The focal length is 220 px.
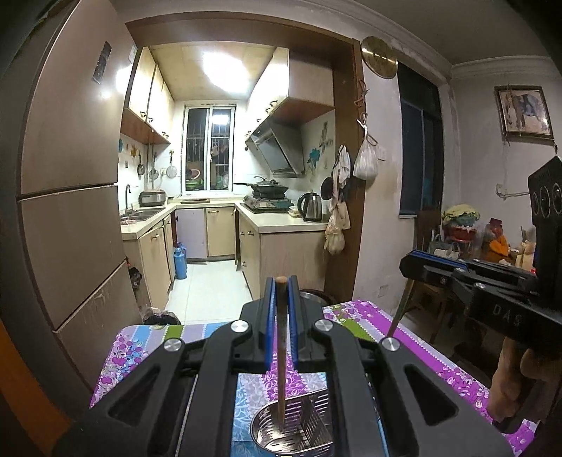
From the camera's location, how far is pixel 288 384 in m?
0.34

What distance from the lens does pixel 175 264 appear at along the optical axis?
7.242ft

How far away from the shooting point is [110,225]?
65.7 cm

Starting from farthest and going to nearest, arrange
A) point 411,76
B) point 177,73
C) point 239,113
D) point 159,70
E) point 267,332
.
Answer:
point 239,113, point 177,73, point 159,70, point 411,76, point 267,332

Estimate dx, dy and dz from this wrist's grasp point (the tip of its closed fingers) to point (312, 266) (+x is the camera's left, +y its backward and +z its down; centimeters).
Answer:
(-22.0, -142.5, 21.0)

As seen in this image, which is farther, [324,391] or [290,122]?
[290,122]

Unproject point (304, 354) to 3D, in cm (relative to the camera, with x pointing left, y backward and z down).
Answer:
(-0.8, -6.7, 4.2)

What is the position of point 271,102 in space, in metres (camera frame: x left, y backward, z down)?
(0.081, -1.479, -1.023)

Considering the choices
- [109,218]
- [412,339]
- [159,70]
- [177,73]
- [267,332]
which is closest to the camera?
[267,332]

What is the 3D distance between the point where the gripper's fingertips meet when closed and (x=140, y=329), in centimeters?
54.3

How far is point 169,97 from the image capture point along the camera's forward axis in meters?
2.06

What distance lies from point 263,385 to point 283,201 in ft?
5.54

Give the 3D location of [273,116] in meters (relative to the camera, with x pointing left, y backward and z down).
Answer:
(0.073, -1.672, -1.000)

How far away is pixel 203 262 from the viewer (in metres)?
2.76

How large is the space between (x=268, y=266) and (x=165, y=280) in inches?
40.78

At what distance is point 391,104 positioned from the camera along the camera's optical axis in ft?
3.78

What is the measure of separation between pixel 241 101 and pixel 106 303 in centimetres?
316.8

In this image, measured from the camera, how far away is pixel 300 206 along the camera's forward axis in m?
1.56

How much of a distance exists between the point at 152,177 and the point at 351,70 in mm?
2741

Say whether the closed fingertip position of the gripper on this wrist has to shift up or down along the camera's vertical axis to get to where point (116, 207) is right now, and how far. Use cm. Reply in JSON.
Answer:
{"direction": "up", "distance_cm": 14.1}

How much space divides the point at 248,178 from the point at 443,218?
2.57m

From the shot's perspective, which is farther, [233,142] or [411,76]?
[233,142]

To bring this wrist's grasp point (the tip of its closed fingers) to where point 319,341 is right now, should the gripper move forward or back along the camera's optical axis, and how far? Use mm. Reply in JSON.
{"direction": "back", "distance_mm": 58}

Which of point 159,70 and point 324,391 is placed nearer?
point 324,391

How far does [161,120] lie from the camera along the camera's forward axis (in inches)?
75.91

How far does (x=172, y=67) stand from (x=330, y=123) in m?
1.71

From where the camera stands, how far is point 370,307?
61.0 cm
